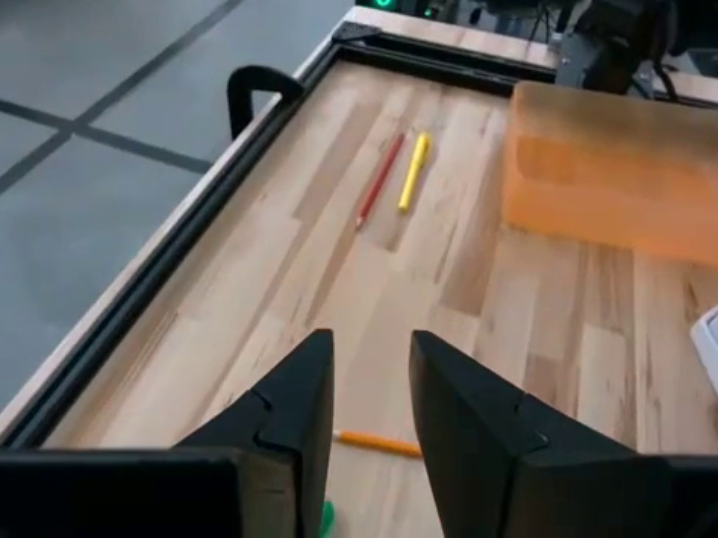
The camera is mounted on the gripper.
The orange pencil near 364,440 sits 270 mm from the gripper's fingertips.
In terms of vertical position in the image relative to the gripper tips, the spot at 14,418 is further down.
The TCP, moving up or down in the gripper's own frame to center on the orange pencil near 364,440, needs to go 184 mm down.
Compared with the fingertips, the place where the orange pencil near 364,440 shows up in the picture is lower.
